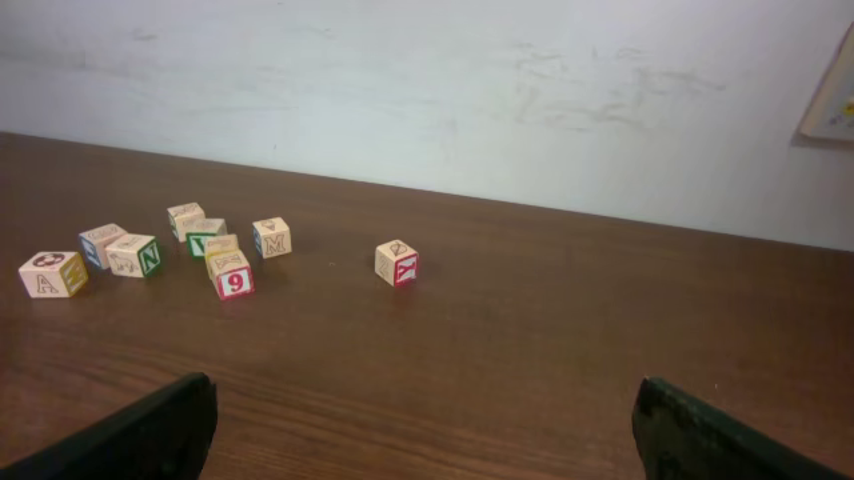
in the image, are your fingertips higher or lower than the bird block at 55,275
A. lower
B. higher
A.
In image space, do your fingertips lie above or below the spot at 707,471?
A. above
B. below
A.
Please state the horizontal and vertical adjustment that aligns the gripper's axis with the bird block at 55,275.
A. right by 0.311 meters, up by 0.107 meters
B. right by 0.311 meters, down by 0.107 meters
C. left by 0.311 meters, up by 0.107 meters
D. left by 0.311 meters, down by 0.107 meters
D.
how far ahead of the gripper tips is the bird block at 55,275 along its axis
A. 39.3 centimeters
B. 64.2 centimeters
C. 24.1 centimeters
C.
